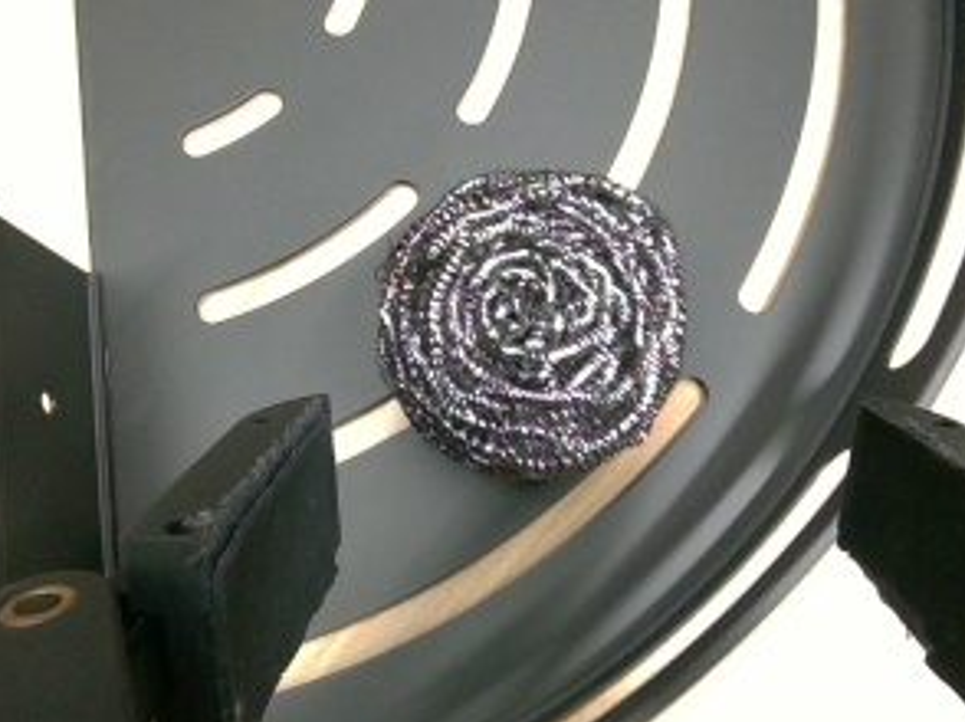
Which one is farther, camera-wise: the dark grey quarter-round slotted tray at (851, 198) or the round steel-wool scourer at (536, 326)? Answer: From the camera's viewpoint, the farther of the dark grey quarter-round slotted tray at (851, 198) and the round steel-wool scourer at (536, 326) is the dark grey quarter-round slotted tray.
The round steel-wool scourer at (536, 326) less wide than 0.02m? Answer: no
